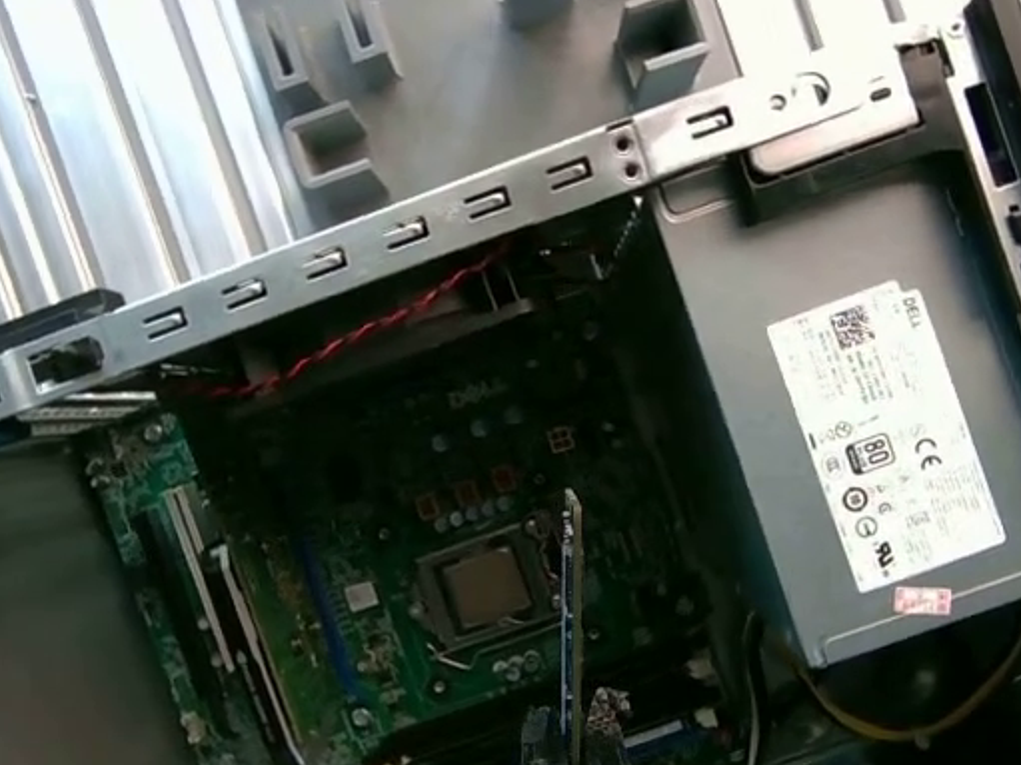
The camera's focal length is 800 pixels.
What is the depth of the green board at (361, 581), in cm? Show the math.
Actual size ≈ 24.3 cm
Opposite edges: (156, 649), (658, 485)
Size in pixels = sqrt((658 - 156)^2 + (649 - 485)^2) = 528 px
Depth = focal length * actual size / size in pixels = 800 * 24.3 / 528 = 36.8 cm
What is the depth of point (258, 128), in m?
0.370
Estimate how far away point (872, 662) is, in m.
0.367
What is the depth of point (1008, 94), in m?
0.199
